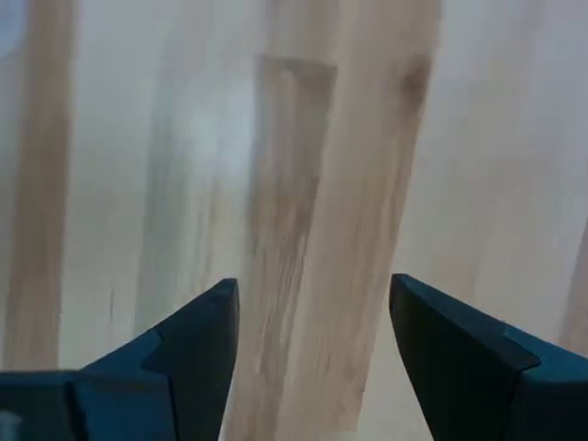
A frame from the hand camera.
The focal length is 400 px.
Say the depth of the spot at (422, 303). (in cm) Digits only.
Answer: 8.7
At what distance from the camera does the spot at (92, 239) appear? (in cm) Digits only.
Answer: 20.3
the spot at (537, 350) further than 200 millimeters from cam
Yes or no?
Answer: No.
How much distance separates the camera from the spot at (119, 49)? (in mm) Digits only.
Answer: 189
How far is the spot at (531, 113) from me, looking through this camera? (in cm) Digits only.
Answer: 18.8
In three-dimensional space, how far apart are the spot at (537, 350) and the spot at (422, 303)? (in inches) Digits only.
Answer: 1.0
